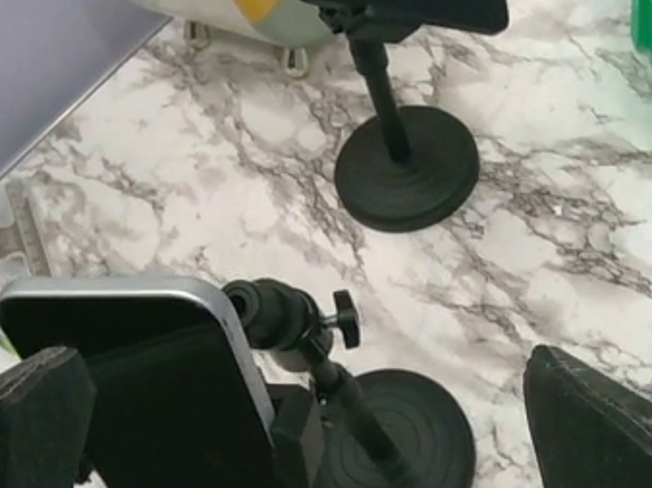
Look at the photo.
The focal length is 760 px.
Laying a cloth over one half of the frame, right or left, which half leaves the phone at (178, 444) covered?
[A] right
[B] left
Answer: [B]
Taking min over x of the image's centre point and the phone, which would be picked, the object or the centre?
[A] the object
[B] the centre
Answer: [A]
